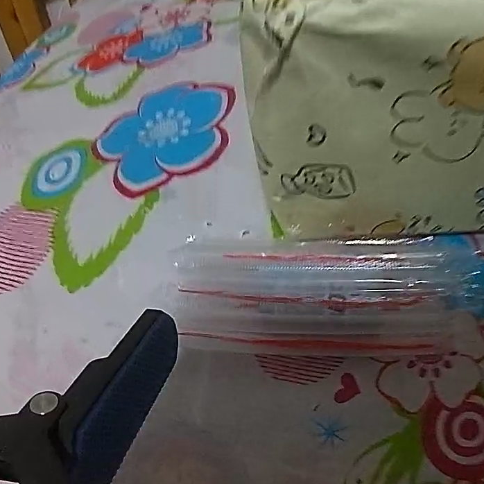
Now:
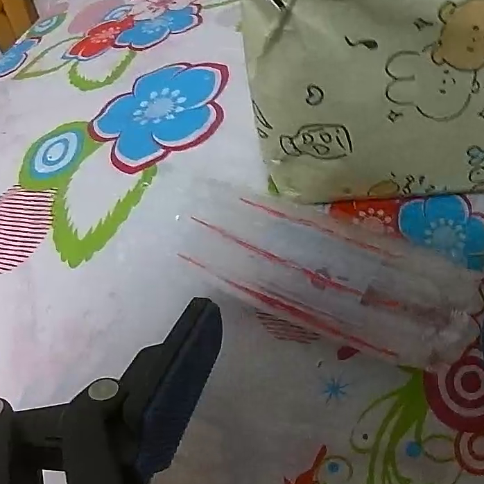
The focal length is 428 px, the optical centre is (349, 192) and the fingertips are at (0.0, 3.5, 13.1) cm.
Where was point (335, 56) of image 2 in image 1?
[338, 95]
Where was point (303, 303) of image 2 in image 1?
[301, 345]
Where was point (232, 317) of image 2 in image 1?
[229, 356]
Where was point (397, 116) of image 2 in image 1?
[404, 157]
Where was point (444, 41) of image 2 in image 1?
[455, 81]
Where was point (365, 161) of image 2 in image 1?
[369, 200]
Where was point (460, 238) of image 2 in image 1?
[466, 280]
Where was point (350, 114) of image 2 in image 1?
[354, 154]
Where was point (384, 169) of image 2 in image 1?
[389, 209]
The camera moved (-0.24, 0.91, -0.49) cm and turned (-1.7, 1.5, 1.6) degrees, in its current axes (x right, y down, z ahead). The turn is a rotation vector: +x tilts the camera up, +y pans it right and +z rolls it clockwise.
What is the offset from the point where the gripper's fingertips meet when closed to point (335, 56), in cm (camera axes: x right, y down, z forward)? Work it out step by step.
Match in image 1: (338, 95)
Lens distortion: too large to triangulate
Depth by eye: about 11.2 cm
Right of the camera = (x - centre x) * depth / focal length = (335 - 349) * 11.2 / 428 = -0.4 cm
Down from the camera = (y - centre y) * depth / focal length = (56 - 192) * 11.2 / 428 = -3.6 cm
From the fingertips = (right, down, depth) - fingertips = (-0.4, -3.6, 11.2) - (0.0, 3.5, 13.1) = (-0.4, -7.1, -1.9) cm
Would the fingertips close on that exact spot? no
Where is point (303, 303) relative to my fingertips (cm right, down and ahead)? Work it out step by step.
Match in image 1: (301, 345)
Lens distortion: too large to triangulate
Depth by eye: about 14.2 cm
Right of the camera = (x - centre x) * depth / focal length = (303 - 349) * 14.2 / 428 = -1.5 cm
Down from the camera = (y - centre y) * depth / focal length = (303 - 192) * 14.2 / 428 = 3.7 cm
From the fingertips = (right, down, depth) - fingertips = (-1.5, 3.7, 14.2) - (0.0, 3.5, 13.1) = (-1.5, 0.2, 1.1) cm
Would the fingertips close on that exact spot? maybe
